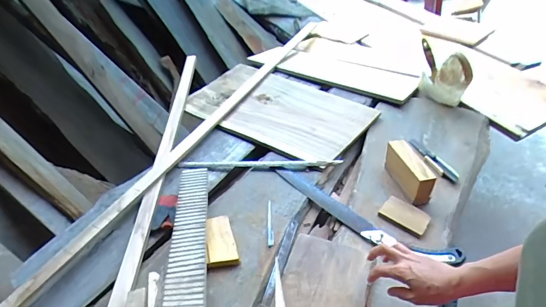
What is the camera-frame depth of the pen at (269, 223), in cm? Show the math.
Edges: (269, 200), (271, 246)
Real size across the view: about 10.8 cm
Size in pixels = sqrt((271 - 269)^2 + (246 - 200)^2) = 46 px
Focal length: about 340 px
Distance = focal length * real size / size in pixels = 340 * 10.8 / 46 = 79.8 cm
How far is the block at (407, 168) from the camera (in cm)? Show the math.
Edges: (386, 146), (430, 196)
Real size across the view: about 15.9 cm
Size in pixels = sqrt((430 - 386)^2 + (196 - 146)^2) = 67 px
Distance = focal length * real size / size in pixels = 340 * 15.9 / 67 = 80.7 cm
